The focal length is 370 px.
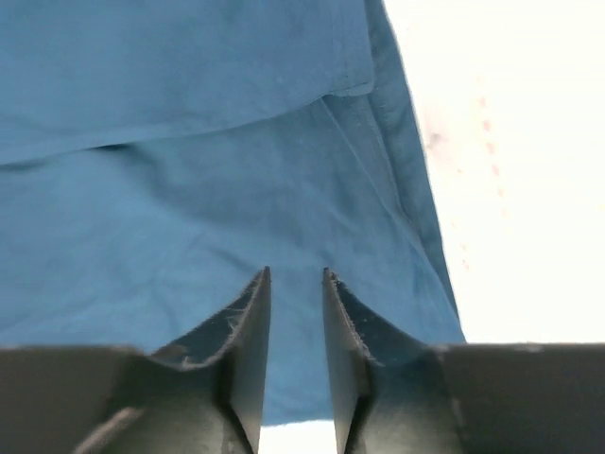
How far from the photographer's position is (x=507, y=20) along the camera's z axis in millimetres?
189

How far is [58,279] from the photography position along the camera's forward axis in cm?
26.0

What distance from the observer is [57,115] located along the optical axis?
0.763 ft

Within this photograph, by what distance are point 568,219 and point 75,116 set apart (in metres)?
0.302

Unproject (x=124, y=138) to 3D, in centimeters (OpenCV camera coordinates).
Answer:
(-11.1, -5.6, 23.0)

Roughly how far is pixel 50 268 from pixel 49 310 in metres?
0.034

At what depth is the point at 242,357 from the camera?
2.93 inches

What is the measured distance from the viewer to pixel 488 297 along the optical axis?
0.223 meters

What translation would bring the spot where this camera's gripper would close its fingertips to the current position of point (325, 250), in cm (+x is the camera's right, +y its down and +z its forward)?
(1.7, -0.7, 8.1)

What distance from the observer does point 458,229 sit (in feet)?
0.711

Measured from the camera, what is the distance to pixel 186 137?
8.87 inches

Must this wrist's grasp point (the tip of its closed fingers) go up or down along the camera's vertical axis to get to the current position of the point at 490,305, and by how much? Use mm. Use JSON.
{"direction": "down", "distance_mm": 27}

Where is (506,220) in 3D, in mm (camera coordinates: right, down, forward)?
(119, -4, 212)

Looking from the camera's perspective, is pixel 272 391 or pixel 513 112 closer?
pixel 513 112

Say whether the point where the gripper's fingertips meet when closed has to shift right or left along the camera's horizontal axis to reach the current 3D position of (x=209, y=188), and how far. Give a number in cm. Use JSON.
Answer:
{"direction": "left", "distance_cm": 5.5}

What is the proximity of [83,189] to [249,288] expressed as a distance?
0.587 feet

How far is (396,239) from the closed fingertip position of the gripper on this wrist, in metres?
0.094

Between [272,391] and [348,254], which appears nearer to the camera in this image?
[348,254]

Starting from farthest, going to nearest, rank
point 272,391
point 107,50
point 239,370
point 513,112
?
point 272,391 → point 107,50 → point 513,112 → point 239,370

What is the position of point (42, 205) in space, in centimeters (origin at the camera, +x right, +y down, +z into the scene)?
(-17.6, -1.5, 24.9)

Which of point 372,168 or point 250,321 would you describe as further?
point 372,168

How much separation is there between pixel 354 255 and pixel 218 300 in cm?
9.5

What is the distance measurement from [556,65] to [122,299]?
0.979 feet

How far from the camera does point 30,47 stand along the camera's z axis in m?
0.225

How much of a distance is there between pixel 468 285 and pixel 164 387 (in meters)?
0.216

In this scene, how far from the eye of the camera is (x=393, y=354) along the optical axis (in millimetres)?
70

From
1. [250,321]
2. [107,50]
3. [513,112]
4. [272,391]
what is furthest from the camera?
[272,391]
